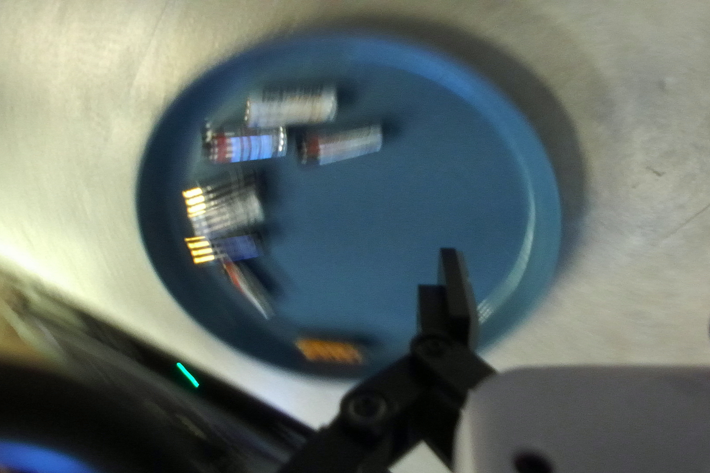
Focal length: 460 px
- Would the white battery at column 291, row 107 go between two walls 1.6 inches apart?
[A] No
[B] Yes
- [B]
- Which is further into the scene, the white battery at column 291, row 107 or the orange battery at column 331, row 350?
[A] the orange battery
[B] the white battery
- [A]
